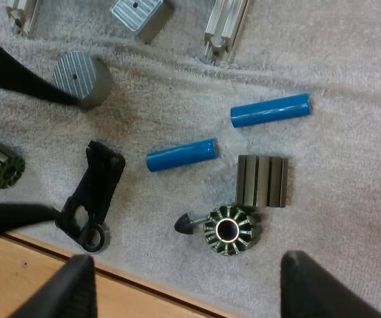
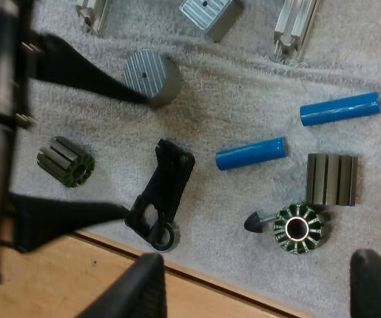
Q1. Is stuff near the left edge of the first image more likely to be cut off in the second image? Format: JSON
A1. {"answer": "no"}

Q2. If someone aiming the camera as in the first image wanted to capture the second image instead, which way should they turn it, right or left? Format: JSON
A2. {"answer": "left"}

